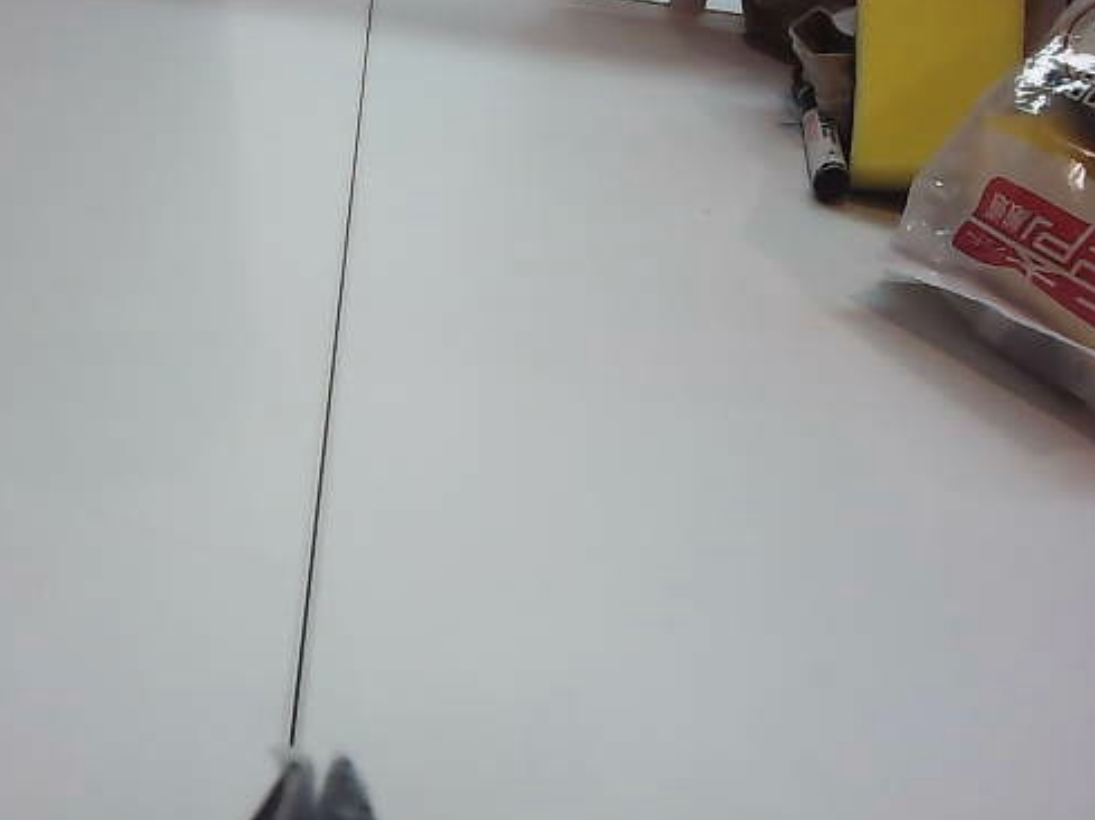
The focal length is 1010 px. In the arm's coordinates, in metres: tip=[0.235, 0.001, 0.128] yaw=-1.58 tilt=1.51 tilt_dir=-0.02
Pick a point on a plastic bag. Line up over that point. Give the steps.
Plastic bag: at (1033, 231)
Spot straight below the gripper: below the image
Error right in the image ~ 0.225 m
Error up in the image ~ 0.267 m
Image right, in the arm's axes = (cos(yaw), sin(yaw)) = (cos(-1.58), sin(-1.58)) = (-0.009, -1.000)
Image up, in the arm's axes = (-sin(yaw), cos(yaw)) = (1.000, -0.009)
Move = error right * image right + error up * image up = 0.225 * (-0.009, -1.000) + 0.267 * (1.000, -0.009) = (0.265, -0.227) m
Target = tip + move = (0.235, 0.001) + (0.265, -0.227) = (0.500, -0.226) m
Distance to move = sqrt(0.265**2 + (-0.227)**2) = 0.349 m
Lined up to begin with (within 0.02 m)? 0.349 >= 0.02, so no
